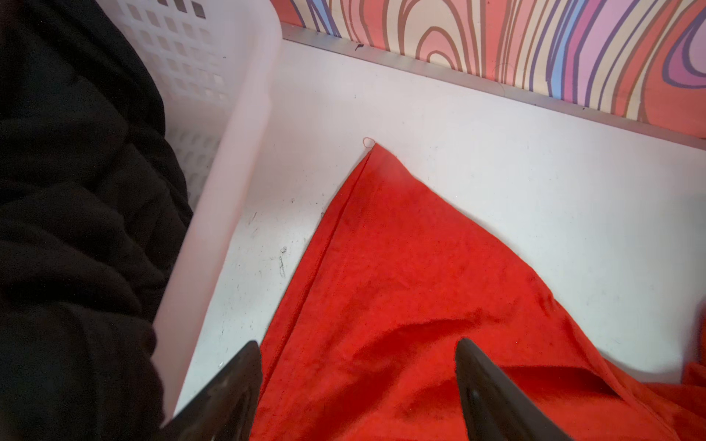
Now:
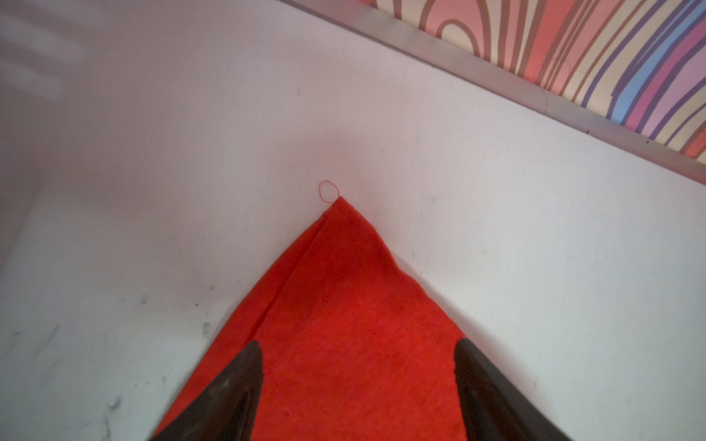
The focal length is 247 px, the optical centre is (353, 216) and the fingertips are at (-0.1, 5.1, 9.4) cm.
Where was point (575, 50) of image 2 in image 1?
[511, 57]
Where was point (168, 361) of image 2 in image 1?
[305, 230]
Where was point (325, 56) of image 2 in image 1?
[366, 78]
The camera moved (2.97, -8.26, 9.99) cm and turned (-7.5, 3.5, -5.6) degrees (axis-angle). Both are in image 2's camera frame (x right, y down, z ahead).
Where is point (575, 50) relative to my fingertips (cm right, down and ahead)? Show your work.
Match in image 1: (511, 57)
Lens distortion: small
With the camera's turn undone = (511, 57) rotated by (7.5, -3.5, 5.6) degrees = (521, 32)
Disparity in x = 521 - 575 = -54 px
Pixels from centre = 521 - 353 = 168 px
Depth = (focal length * move right - pixels from centre * move ahead) / disparity = (247 * 2.97 - 168 * 9.99) / (-54) = (733.59 - 1678.32) / (-54) = -944.73 / (-54) = 17.5 cm
Right of the camera ≈ 15.7 cm
Down from the camera ≈ -11.1 cm
From the fingertips = (right, down, depth) - fingertips = (15.7, -11.1, 17.5) - (-0.1, 5.1, 9.4) = (15.8, -16.2, 8.1) cm
Between the fingers? no
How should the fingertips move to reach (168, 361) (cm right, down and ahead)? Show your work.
Match in image 1: (305, 230)
Lens distortion: small
With the camera's turn undone = (305, 230) rotated by (7.5, -3.5, 5.6) degrees = (289, 192)
Disparity in y = 192 - 361 = -169 px
Pixels from centre = 192 - 216 = -24 px
Depth = (focal length * move down - pixels from centre * move ahead) / disparity = (247 * (-8.26) - (-24) * 9.99) / (-169) = (-2040.22 - (-239.76)) / (-169) = -1800.46 / (-169) = 10.7 cm
Right of the camera ≈ -8.0 cm
Down from the camera ≈ 5.9 cm
From the fingertips = (right, down, depth) - fingertips = (-8.0, 5.9, 10.7) - (-0.1, 5.1, 9.4) = (-7.9, 0.8, 1.3) cm
Between the fingers? no
